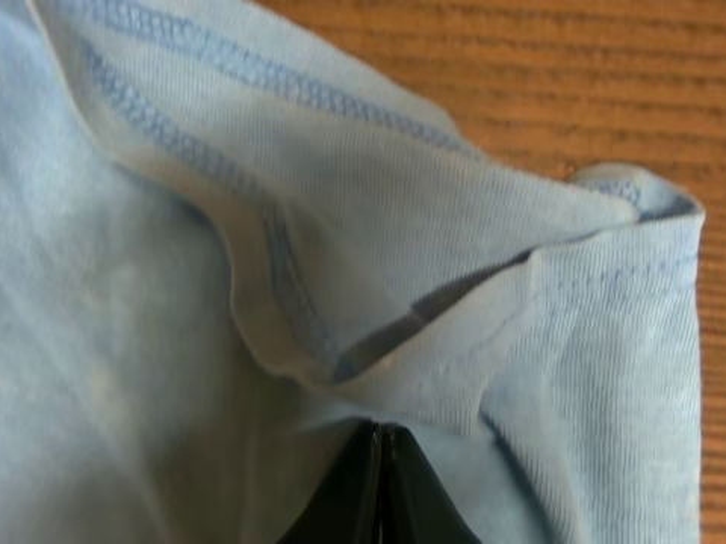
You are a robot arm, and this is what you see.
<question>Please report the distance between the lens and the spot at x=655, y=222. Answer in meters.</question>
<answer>That's 0.103 m.</answer>
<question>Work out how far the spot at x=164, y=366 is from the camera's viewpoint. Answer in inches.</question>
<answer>Close to 4.0 in.</answer>
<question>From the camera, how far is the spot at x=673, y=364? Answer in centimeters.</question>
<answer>Somewhere near 10.3 cm.</answer>
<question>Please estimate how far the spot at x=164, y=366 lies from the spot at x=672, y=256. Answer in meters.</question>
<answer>Around 0.109 m.</answer>
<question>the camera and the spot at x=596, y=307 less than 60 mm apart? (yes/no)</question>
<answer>No</answer>
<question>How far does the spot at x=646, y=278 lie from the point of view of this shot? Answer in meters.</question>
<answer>Estimated at 0.102 m.</answer>
